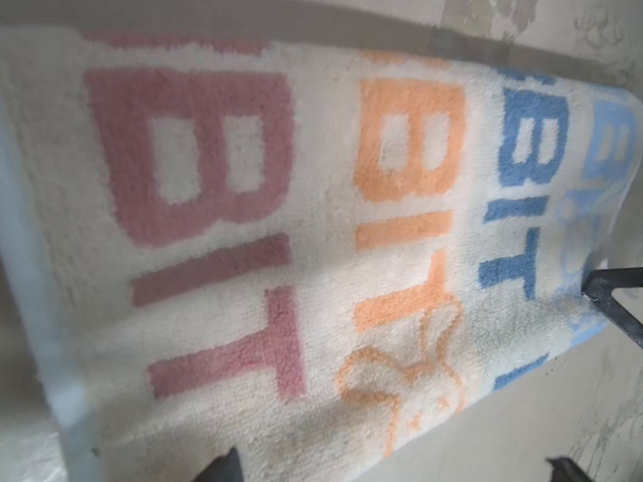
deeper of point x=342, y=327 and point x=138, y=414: Point x=342, y=327
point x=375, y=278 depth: 13.7 cm
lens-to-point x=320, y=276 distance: 12.7 cm
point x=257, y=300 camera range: 12.1 cm
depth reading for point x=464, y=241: 15.2 cm
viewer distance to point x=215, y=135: 10.4 cm
